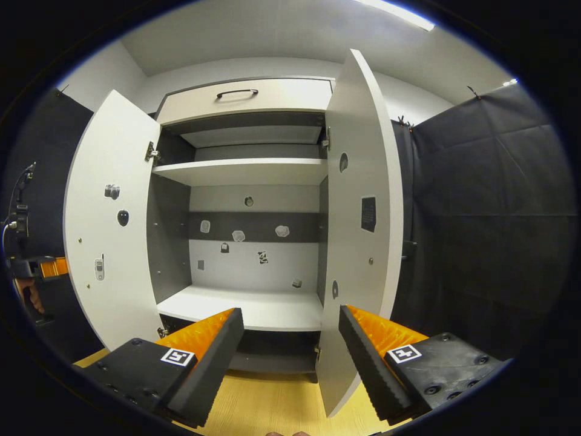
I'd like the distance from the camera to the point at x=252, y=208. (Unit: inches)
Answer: 26.8 in or so.
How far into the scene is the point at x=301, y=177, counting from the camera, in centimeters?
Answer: Around 54.7 cm.
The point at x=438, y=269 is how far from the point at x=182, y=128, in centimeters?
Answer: Estimated: 118.8 cm.
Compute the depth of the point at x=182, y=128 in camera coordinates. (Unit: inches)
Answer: It's about 17.3 in away.
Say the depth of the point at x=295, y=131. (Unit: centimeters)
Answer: 55.2 cm, roughly.
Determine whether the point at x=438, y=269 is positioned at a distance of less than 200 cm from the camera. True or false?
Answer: true
